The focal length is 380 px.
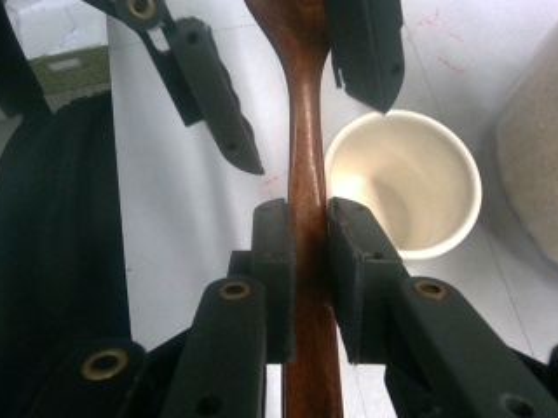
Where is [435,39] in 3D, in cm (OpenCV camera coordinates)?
(10.5, -11.5, 25.5)

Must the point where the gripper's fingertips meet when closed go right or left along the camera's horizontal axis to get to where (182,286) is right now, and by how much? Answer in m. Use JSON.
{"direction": "left", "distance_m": 0.059}

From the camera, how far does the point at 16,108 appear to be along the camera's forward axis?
1.361 ft

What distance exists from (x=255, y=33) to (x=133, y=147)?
0.11 metres

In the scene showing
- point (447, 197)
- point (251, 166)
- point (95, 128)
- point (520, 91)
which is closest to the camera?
point (251, 166)

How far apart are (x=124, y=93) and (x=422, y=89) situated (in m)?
0.19

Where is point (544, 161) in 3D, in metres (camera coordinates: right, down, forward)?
(0.118, -0.021, 0.168)

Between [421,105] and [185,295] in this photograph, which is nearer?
[185,295]

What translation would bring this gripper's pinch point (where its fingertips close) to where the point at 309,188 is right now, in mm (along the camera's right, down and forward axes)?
(0, -13, -17)

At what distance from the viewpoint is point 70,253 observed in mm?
266

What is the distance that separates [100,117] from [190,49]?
0.26 metres

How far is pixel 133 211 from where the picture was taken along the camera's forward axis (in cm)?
21.4

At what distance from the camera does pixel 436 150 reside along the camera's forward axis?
0.16 m

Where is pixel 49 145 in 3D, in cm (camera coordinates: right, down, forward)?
(-18.5, -5.1, 30.0)

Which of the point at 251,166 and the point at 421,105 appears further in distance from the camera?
the point at 421,105

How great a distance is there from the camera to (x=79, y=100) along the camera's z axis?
33.8 centimetres

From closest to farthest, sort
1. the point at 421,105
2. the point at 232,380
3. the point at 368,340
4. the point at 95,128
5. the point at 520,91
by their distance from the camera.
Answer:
the point at 232,380 → the point at 368,340 → the point at 520,91 → the point at 421,105 → the point at 95,128

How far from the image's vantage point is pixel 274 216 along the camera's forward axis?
3.58 inches

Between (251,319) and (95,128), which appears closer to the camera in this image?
(251,319)

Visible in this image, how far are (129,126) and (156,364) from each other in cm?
19.8

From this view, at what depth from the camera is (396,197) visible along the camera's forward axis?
0.669 feet

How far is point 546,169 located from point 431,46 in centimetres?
12.6

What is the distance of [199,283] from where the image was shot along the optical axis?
0.666 feet

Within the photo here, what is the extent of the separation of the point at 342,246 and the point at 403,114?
95 millimetres

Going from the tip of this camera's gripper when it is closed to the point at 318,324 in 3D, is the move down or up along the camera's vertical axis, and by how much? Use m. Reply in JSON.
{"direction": "down", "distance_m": 0.019}

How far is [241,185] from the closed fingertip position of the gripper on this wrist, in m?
0.11

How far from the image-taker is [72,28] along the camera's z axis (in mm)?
892
